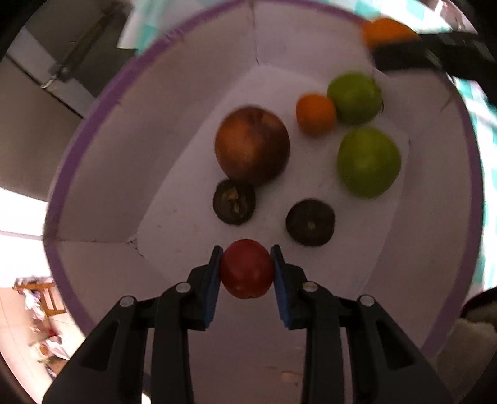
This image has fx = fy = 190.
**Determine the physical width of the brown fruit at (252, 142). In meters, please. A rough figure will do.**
0.06 meters

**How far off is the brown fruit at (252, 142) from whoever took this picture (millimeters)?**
125 millimeters

